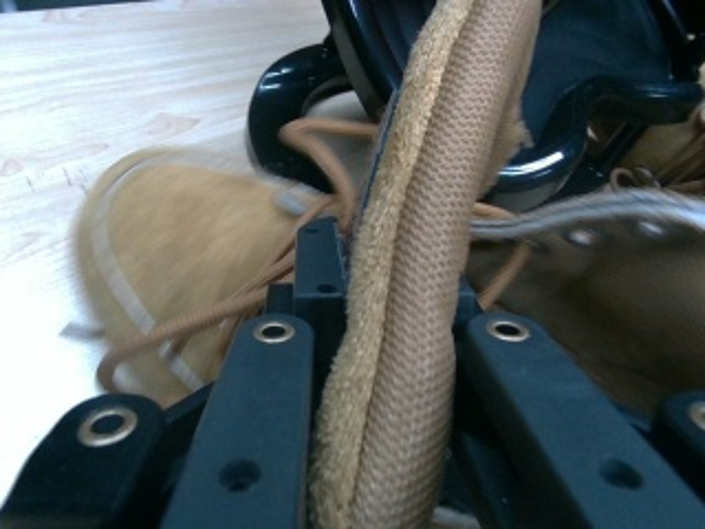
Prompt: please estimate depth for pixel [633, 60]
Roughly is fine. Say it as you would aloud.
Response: three hundred seventeen millimetres

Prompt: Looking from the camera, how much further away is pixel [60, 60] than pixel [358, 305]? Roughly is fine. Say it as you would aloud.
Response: two hundred sixty-three millimetres

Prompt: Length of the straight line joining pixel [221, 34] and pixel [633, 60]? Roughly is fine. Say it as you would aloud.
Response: three hundred twenty-eight millimetres

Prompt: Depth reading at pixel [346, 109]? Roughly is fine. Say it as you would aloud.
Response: three hundred eighty-six millimetres

